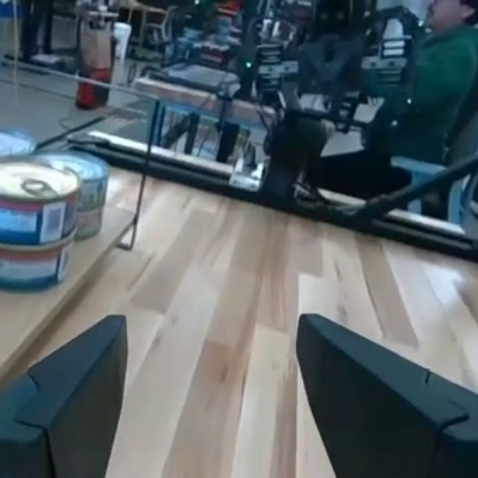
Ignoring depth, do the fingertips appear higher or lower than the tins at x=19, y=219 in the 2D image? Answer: Lower.
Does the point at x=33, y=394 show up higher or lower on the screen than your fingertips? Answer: Lower.
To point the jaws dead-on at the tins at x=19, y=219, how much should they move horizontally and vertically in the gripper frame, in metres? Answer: 0.126 m to the left, 0.031 m down.
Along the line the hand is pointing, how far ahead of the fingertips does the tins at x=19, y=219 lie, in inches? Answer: 8.9 in.
